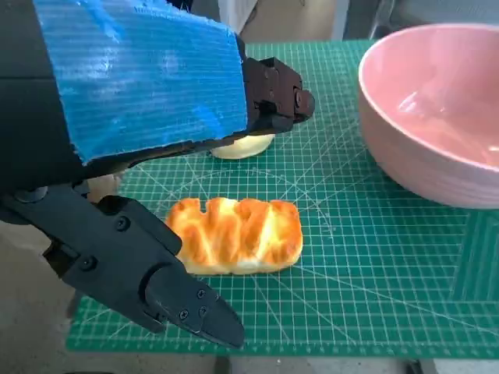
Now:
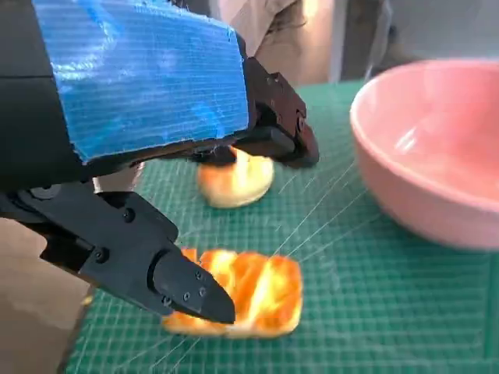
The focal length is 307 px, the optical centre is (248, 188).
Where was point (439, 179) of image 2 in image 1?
[433, 143]
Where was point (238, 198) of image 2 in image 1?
[242, 151]
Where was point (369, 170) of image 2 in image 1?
[370, 129]
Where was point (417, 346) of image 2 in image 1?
[396, 289]
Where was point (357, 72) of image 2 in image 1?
[362, 29]
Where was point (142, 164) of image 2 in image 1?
hidden
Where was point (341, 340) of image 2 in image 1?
[330, 282]
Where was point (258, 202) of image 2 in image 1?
[261, 154]
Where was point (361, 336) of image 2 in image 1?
[348, 280]
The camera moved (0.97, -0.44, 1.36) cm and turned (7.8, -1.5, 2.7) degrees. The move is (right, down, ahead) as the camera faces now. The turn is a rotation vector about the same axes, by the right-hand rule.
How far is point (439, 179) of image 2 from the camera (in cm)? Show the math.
Match in image 1: (433, 143)
Lens distortion: small
Without the rotation = (433, 143) rotated by (-7.8, 1.5, -2.7) degrees = (440, 176)
Parallax in y = 176 − 179 = -3 px, too small to triangulate
Estimated depth ≈ 30.7 cm
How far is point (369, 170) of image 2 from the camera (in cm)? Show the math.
Match in image 1: (370, 129)
Lens distortion: small
Without the rotation = (370, 129) rotated by (-7.8, 1.5, -2.7) degrees = (375, 165)
Parallax in x = 375 − 369 = 6 px, too small to triangulate
Estimated depth ≈ 23.4 cm
